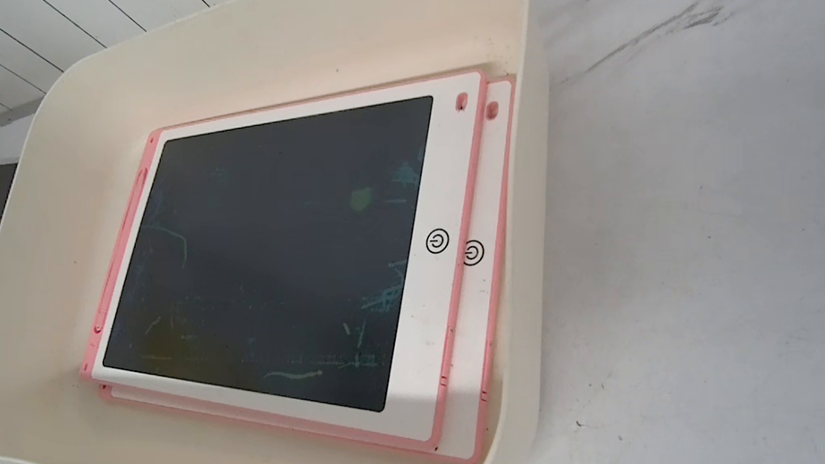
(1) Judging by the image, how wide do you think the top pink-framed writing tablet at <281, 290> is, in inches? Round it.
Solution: Approximately 7 in.
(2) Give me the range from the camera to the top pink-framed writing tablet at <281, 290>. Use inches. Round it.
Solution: Depth: 13 in.
